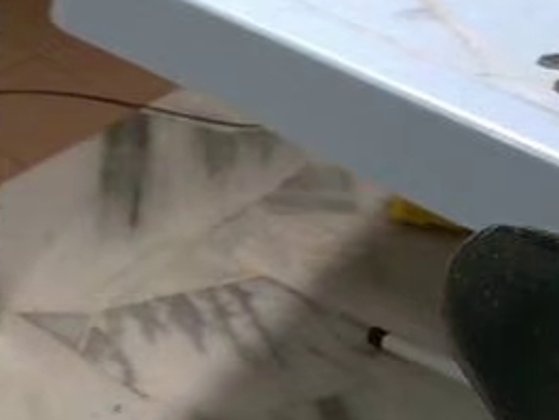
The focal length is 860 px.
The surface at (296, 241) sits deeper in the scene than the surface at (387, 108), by 0.983 m.
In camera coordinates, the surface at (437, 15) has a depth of 0.366 m.
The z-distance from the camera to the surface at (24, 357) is 1.019 m.
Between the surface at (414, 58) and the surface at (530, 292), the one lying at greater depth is the surface at (414, 58).
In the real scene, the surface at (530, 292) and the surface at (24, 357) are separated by 1.001 m, point to point.
